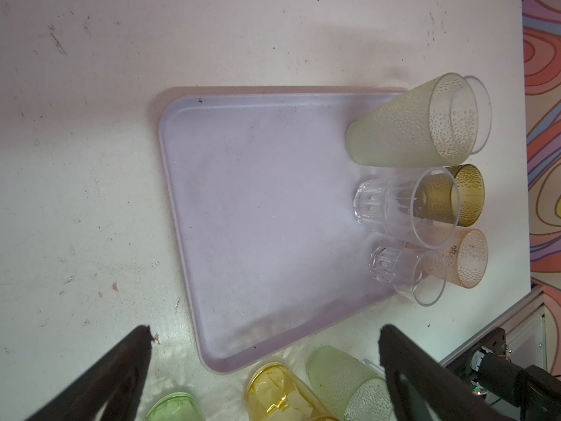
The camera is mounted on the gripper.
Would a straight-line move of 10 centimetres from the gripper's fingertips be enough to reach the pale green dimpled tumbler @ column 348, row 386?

no

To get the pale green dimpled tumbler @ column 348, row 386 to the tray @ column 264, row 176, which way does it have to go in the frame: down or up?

up

